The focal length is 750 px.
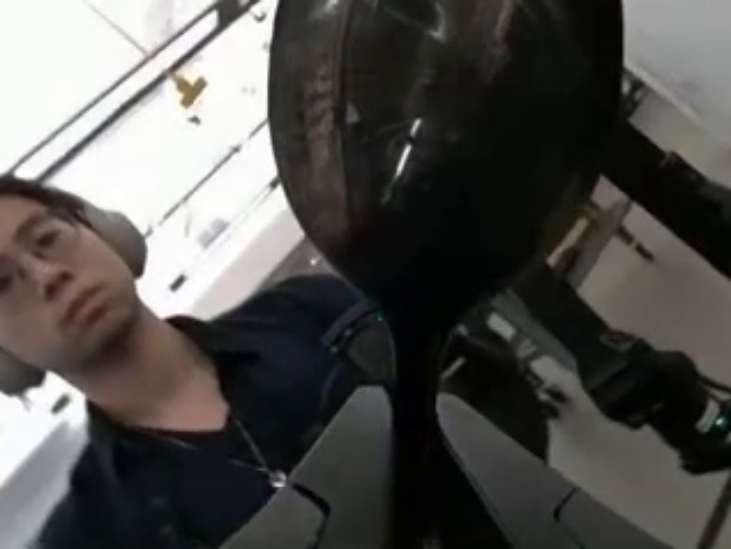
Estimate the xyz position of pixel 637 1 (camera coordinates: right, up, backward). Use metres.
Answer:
(1.296, 1.303, -3.648)

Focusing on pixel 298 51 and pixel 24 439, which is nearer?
pixel 298 51

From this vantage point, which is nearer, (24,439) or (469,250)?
(469,250)

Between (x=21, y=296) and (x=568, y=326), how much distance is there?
57.8 cm

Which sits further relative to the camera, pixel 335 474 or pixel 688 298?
pixel 688 298

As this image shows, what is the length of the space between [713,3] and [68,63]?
2987 mm

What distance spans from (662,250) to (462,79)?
14.379 feet

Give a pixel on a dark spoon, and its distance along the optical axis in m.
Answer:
(446,86), 0.091 m

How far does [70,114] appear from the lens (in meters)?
3.384

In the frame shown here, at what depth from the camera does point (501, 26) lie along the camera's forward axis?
0.297ft

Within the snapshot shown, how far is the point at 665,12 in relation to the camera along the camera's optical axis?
3646 millimetres

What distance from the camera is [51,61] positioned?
10.475 feet

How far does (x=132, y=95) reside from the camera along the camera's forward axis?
3206 mm

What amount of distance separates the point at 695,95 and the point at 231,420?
144.41 inches

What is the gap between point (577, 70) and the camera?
9.2cm

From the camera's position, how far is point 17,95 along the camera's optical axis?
3.139 metres

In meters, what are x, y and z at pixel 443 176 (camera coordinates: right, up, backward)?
(0.009, 0.012, -0.092)

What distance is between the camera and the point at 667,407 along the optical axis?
2.590ft
